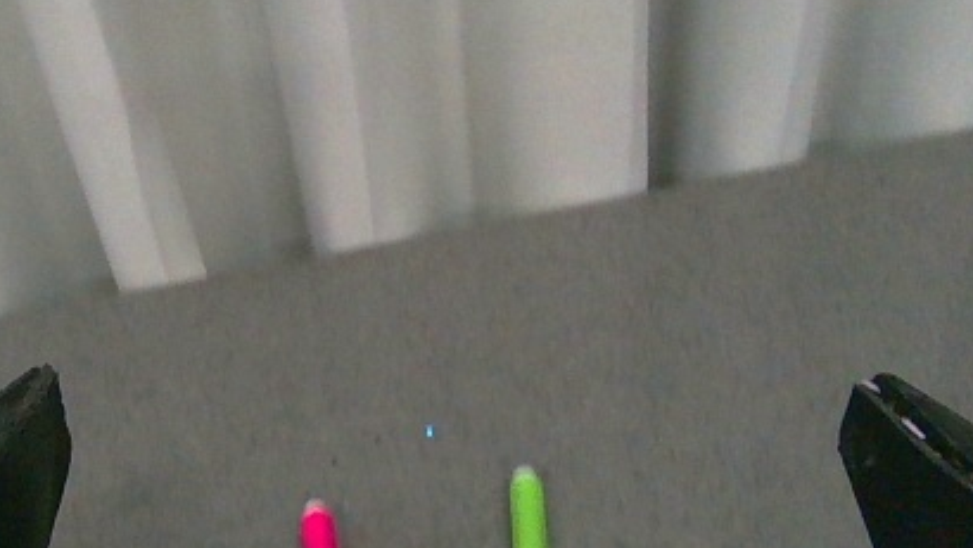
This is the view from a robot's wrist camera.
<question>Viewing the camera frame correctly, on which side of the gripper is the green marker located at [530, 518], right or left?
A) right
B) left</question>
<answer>A)</answer>
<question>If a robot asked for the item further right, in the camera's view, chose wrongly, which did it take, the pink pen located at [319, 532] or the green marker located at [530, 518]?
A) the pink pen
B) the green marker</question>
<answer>A)</answer>
